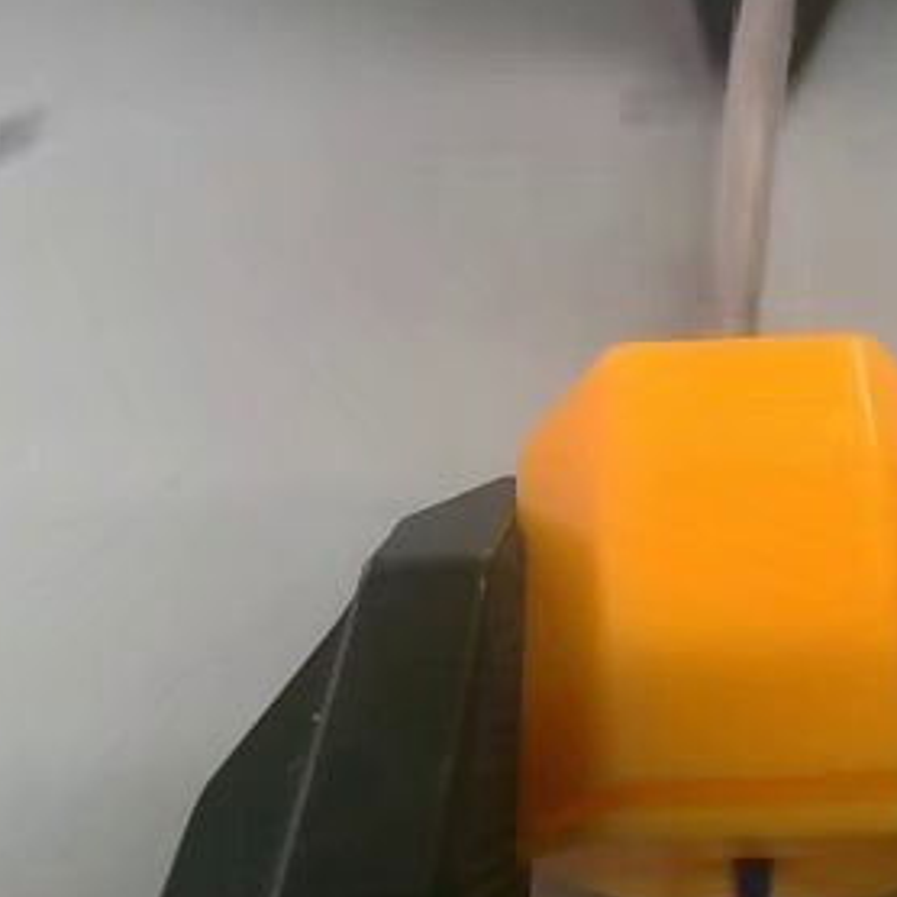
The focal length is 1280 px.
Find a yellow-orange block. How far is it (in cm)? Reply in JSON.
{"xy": [753, 604], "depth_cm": 7.6}
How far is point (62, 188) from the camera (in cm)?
11.9
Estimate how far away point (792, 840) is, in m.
0.074
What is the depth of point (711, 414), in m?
0.085
